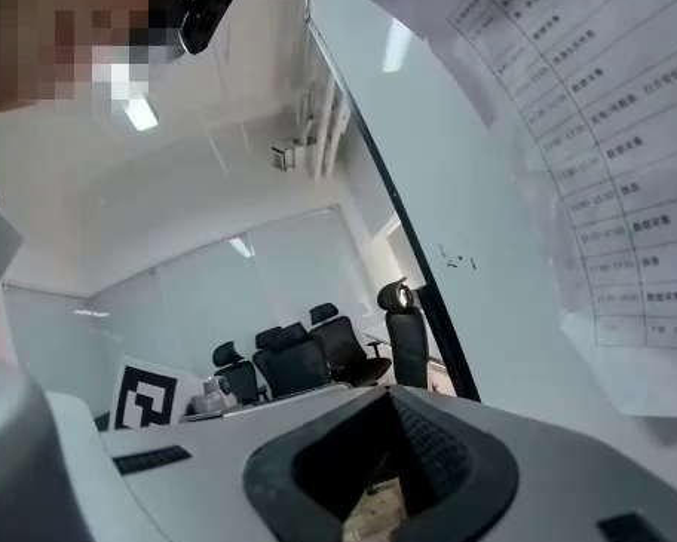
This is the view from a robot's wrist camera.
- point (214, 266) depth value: 2.49 metres
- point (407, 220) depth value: 0.25 metres
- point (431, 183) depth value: 0.18 metres
